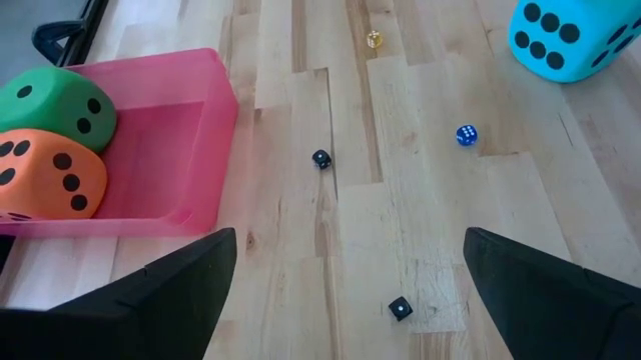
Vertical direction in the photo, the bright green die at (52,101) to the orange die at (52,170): down.
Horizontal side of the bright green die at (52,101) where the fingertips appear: right
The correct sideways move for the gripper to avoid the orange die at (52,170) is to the right.
